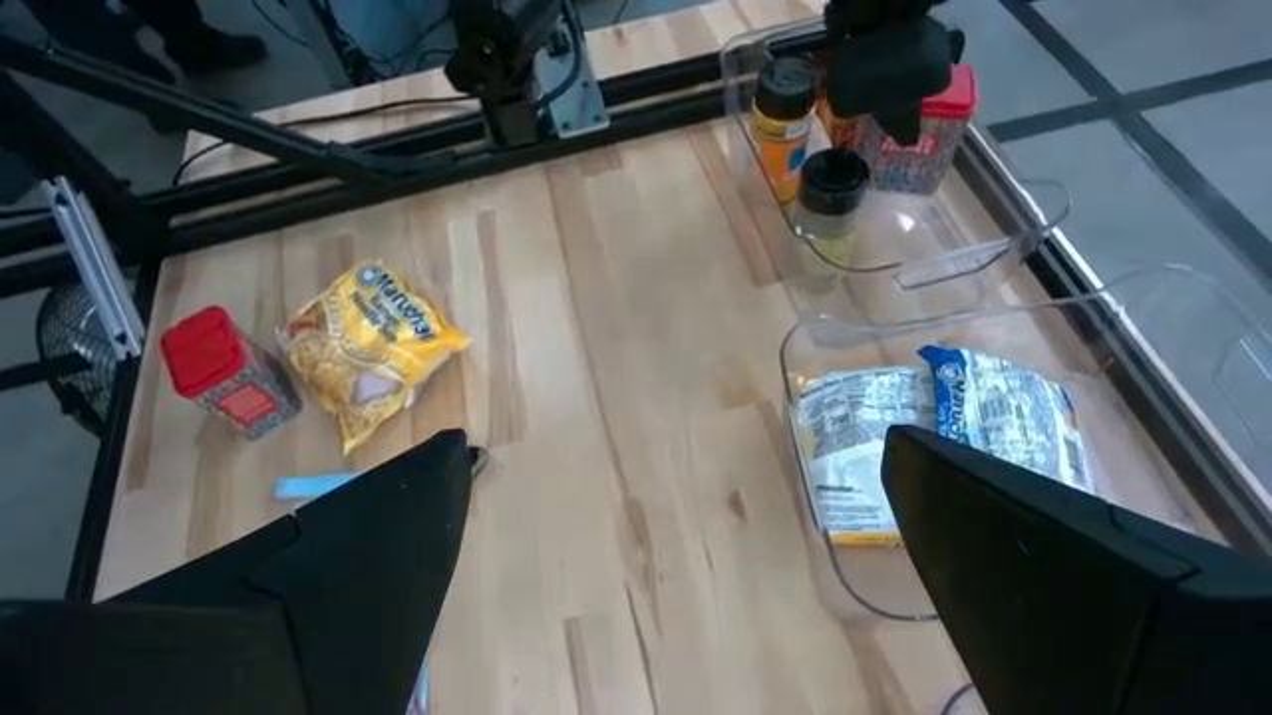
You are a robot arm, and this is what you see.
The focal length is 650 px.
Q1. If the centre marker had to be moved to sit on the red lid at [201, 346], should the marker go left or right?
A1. left

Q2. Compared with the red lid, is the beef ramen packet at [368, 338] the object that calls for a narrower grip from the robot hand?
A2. no

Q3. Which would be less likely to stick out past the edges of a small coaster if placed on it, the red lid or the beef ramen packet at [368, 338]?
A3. the red lid

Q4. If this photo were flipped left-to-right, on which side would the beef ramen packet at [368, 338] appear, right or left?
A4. right

